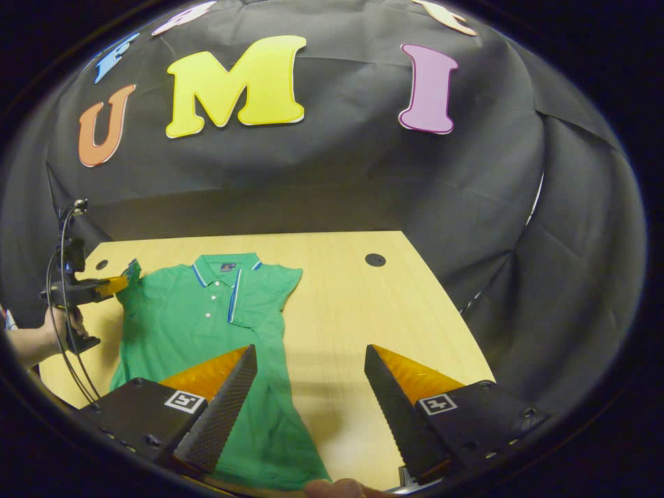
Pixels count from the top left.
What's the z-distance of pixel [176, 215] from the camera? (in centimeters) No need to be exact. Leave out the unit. 52
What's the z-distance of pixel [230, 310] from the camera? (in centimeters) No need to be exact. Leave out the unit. 37
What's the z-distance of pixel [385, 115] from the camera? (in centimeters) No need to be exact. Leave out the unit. 40
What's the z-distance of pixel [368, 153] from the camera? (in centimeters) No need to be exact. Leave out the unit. 47
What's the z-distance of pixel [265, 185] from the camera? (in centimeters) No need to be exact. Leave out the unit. 50
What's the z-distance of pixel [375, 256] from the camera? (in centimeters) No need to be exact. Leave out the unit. 58
